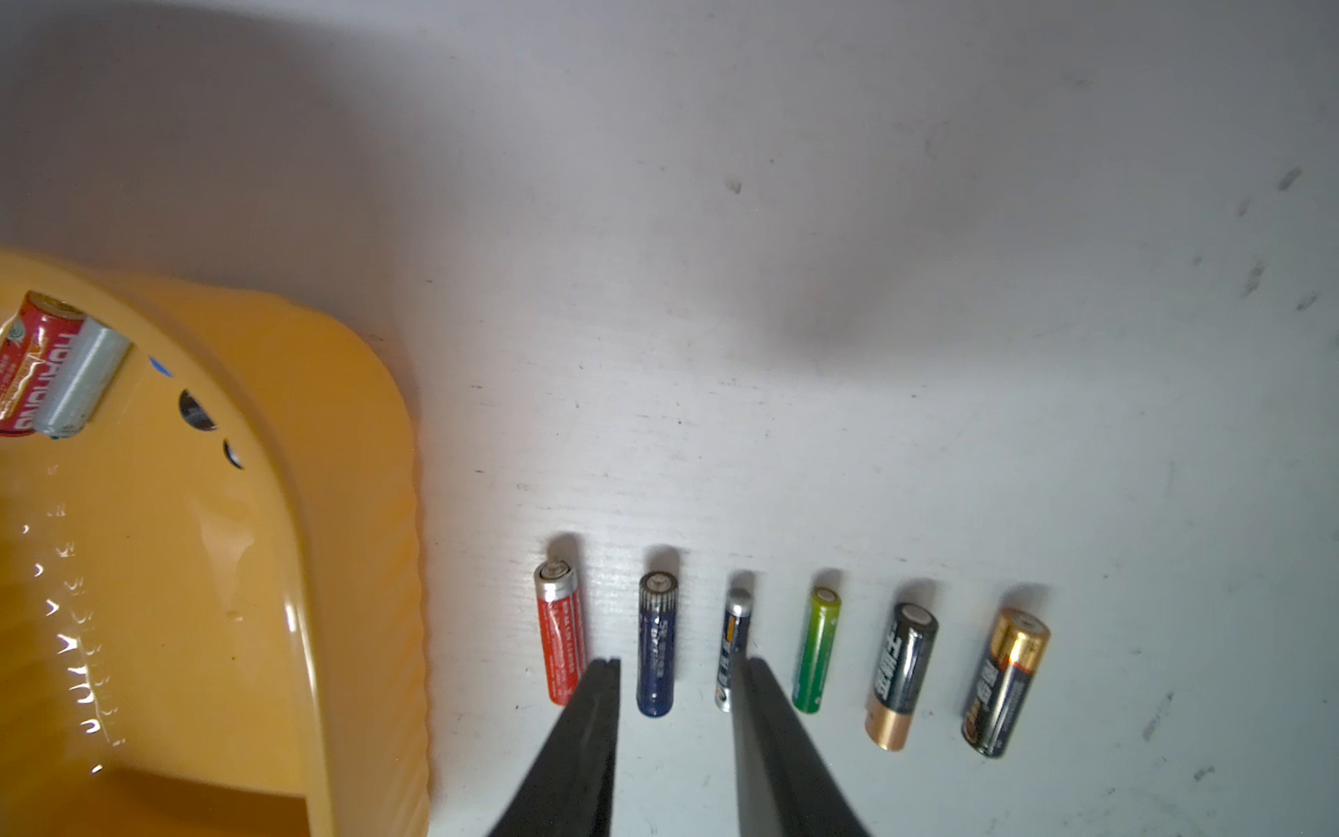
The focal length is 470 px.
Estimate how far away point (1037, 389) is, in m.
0.144
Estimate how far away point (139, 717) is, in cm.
18.4
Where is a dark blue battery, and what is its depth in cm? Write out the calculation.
Position in the image: (657, 636)
Opposite edges: (654, 718), (659, 571)
Size in the image = √((659 − 654)² + (718 − 571)²) = 147 px
Actual size ≈ 5.1 cm
Depth = focal length × actual size ÷ size in the image = 470 × 5.1 ÷ 147 = 16.3 cm
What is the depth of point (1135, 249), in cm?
13.3
